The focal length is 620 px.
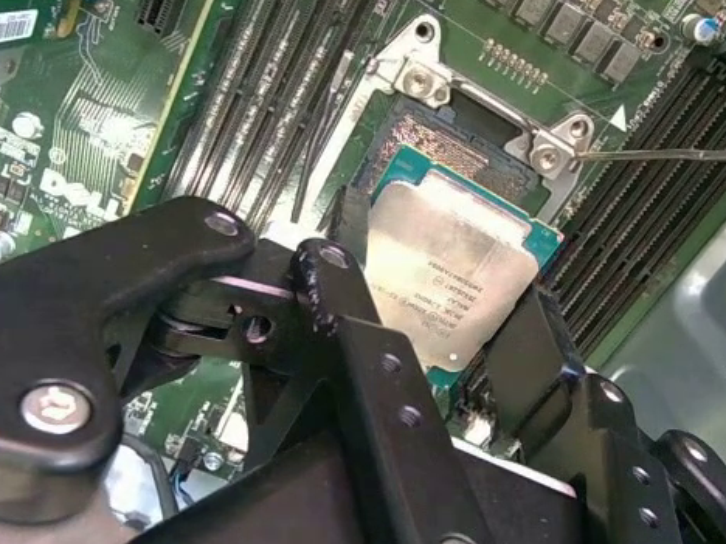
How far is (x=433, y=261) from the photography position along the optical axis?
0.143 metres

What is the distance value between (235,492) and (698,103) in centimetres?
18.4

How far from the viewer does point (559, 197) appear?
200 mm

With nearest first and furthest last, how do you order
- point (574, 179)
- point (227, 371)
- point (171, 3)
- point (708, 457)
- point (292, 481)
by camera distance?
1. point (292, 481)
2. point (708, 457)
3. point (171, 3)
4. point (574, 179)
5. point (227, 371)

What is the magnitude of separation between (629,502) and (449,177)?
0.079 meters

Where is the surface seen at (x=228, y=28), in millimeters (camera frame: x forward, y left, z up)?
(179, 38, 69)

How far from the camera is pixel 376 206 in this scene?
13.8 centimetres

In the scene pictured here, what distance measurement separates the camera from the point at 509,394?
0.134m

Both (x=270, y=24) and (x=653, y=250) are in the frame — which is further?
(x=653, y=250)

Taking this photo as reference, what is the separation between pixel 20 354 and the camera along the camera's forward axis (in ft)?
0.212

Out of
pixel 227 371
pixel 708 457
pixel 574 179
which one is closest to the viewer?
pixel 708 457

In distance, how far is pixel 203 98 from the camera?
0.188 meters

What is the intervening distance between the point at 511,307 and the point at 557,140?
0.069 meters

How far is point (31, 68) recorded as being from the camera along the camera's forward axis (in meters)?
0.191

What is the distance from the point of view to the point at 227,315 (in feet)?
0.341

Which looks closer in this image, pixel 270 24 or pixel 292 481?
pixel 292 481

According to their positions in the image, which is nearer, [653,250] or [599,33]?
[599,33]

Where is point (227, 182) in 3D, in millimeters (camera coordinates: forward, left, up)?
(201, 43, 29)

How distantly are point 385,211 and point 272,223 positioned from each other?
0.074 meters

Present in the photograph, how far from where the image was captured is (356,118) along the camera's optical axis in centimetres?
19.2

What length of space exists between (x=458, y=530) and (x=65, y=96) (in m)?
0.183

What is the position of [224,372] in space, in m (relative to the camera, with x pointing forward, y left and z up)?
(0.236, 0.053, -0.039)

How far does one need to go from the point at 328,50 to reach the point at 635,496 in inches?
5.81
